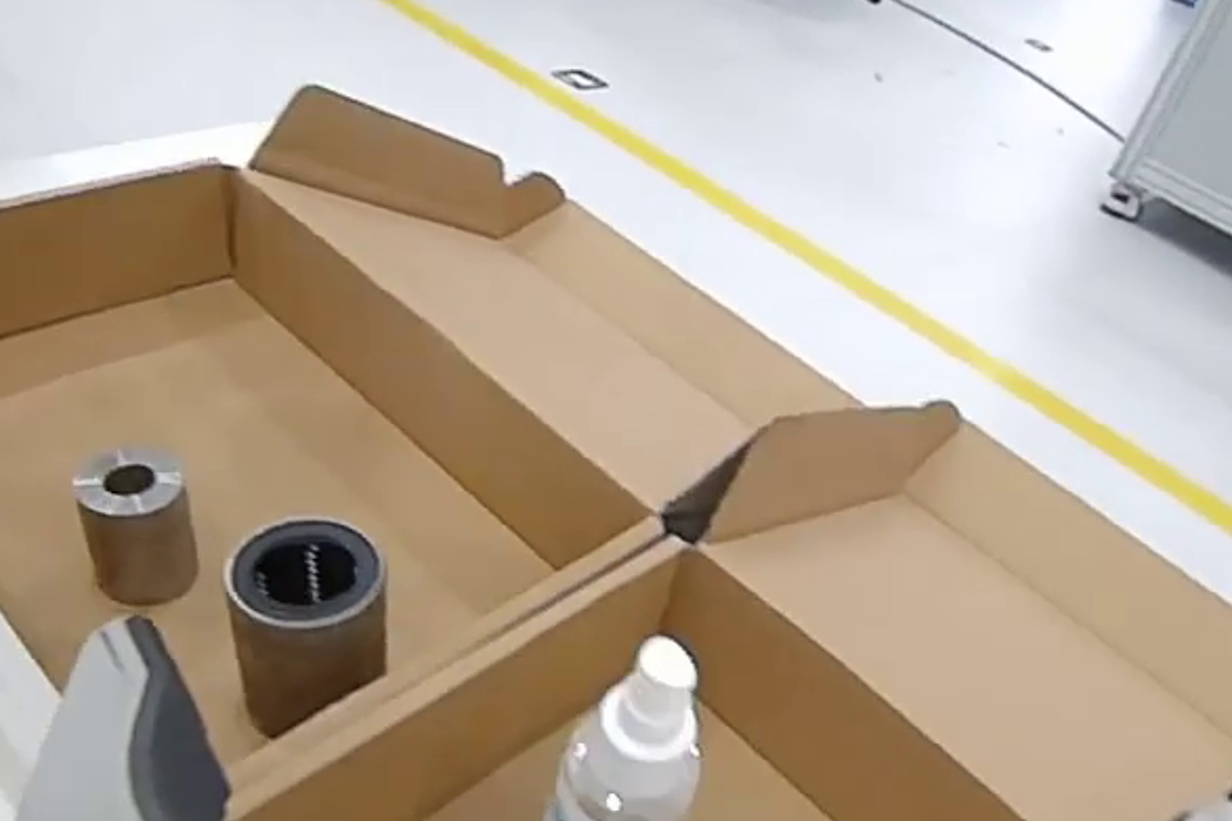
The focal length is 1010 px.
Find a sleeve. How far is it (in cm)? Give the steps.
Location: (317, 624)
Edges: (234, 637), (387, 609)
Size in pixels = sqrt((387 - 234)^2 + (637 - 609)^2) = 156 px
Real size ≈ 4.9 cm
Distance from the camera = focal length * real size / size in pixels = 1010 * 4.9 / 156 = 31.7 cm
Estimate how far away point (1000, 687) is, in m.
0.407
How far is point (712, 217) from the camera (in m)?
2.115
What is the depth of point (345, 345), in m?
0.494
